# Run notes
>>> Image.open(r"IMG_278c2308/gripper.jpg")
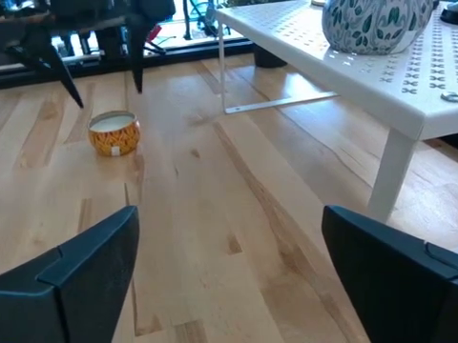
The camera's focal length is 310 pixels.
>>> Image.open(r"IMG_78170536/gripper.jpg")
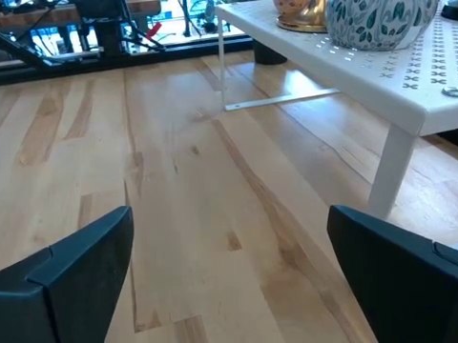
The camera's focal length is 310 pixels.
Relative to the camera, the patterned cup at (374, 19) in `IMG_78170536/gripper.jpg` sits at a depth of 18 centimetres.
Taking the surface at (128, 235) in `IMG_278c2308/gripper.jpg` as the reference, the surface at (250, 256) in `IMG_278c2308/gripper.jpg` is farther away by 15 centimetres.
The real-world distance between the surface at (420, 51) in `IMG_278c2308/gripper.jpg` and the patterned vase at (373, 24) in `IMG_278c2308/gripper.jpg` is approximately 4 centimetres.
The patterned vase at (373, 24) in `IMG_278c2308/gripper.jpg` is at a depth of 18 centimetres.
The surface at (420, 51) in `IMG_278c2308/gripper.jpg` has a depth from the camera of 20 centimetres.
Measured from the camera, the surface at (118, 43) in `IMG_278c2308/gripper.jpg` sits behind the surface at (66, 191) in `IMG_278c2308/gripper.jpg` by 30 centimetres.
